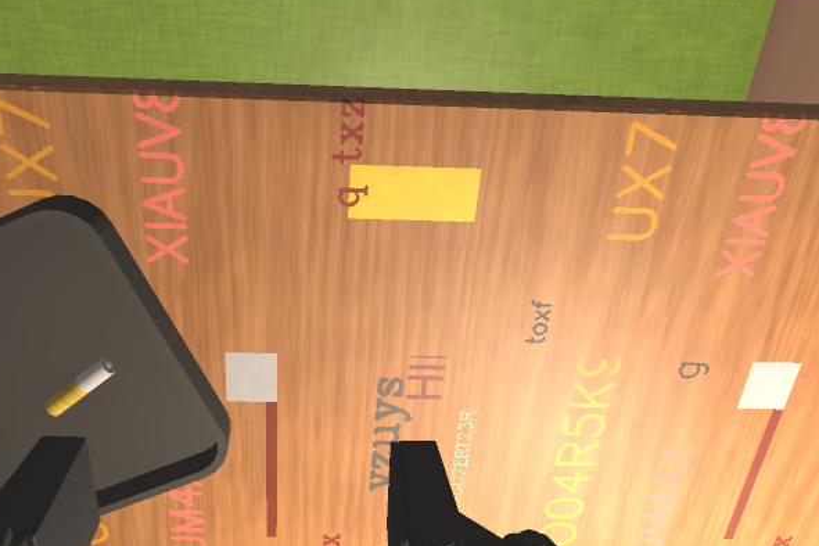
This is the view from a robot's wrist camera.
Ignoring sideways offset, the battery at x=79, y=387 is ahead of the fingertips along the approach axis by 22.2 centimetres.
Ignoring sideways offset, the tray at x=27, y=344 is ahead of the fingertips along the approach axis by 23.1 centimetres.
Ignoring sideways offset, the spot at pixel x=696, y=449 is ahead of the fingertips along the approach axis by 25.5 centimetres.
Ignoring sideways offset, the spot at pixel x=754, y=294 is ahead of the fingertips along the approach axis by 25.2 centimetres.
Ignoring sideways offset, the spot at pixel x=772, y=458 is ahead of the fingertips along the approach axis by 25.7 centimetres.
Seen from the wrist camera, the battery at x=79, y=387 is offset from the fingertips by 12.2 centimetres left.
